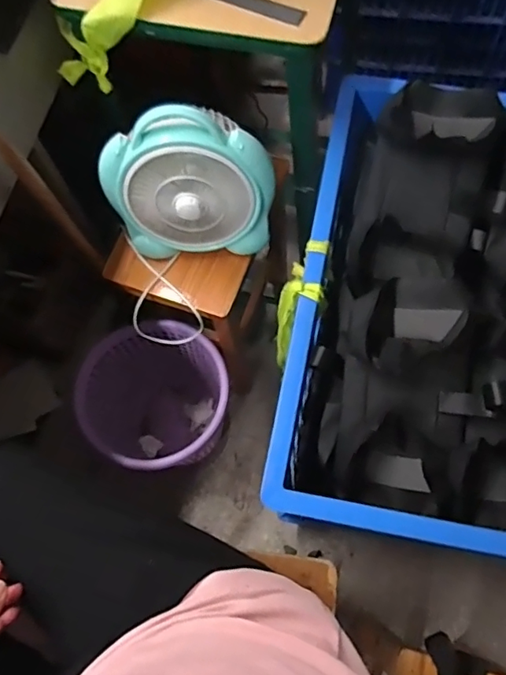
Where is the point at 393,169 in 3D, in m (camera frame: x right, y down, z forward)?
(0.180, -0.212, 0.677)

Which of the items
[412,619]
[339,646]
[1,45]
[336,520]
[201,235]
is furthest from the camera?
[412,619]

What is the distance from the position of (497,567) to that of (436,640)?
46.8cm

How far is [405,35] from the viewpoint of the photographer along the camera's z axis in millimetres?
1281

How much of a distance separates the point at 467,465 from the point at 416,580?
0.603 meters

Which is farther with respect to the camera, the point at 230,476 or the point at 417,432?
the point at 230,476

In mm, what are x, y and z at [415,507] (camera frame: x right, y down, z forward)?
(191, 199, 598)

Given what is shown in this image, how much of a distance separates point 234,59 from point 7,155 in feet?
2.424

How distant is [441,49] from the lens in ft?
4.278

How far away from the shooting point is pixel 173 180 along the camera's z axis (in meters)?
0.757

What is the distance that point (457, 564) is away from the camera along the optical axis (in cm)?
102.3

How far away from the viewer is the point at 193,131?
708 mm

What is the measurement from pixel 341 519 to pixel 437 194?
0.419 metres

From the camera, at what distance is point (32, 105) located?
72.0 centimetres

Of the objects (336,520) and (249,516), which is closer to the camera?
(336,520)

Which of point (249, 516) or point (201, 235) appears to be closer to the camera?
point (201, 235)

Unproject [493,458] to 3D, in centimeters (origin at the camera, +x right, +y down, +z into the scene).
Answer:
(27.9, 14.1, 59.0)

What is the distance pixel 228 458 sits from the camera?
45.71 inches

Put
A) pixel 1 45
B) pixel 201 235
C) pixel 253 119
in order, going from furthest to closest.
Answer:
pixel 253 119, pixel 201 235, pixel 1 45

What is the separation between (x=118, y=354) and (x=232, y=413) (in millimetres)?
302

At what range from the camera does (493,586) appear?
39.54 inches

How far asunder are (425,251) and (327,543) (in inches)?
26.72

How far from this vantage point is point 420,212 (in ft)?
2.219
